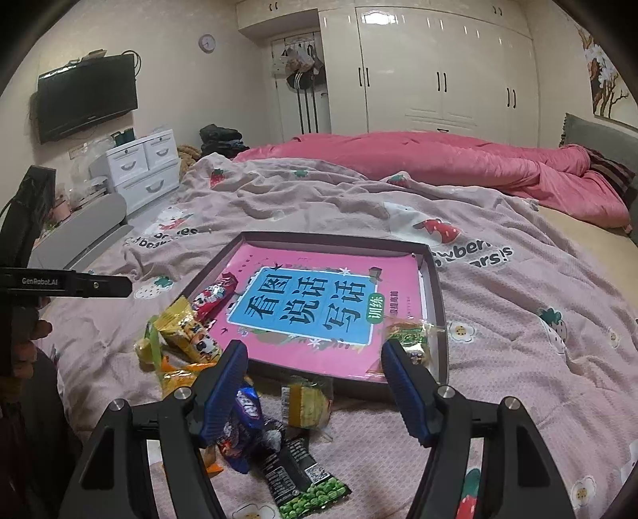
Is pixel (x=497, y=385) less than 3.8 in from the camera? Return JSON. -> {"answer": false}
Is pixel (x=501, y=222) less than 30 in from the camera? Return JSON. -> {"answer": true}
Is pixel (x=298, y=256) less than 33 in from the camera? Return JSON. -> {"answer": true}
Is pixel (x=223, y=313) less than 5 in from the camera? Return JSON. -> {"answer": false}
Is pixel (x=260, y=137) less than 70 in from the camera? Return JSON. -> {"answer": false}
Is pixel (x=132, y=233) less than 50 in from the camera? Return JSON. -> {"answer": true}
